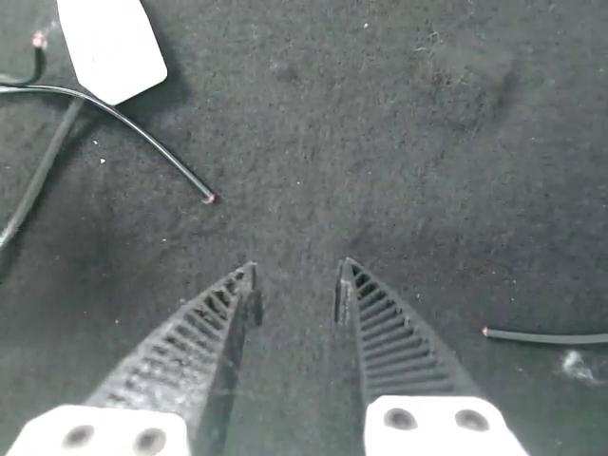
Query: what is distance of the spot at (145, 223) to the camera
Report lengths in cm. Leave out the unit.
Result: 17.7
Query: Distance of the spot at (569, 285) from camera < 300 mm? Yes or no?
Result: yes
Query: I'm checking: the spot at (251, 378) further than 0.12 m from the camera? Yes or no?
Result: yes
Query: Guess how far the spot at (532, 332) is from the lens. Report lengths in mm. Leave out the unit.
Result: 150
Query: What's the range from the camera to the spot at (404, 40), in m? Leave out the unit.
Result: 0.169
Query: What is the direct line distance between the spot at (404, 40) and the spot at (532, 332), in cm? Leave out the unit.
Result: 11.7
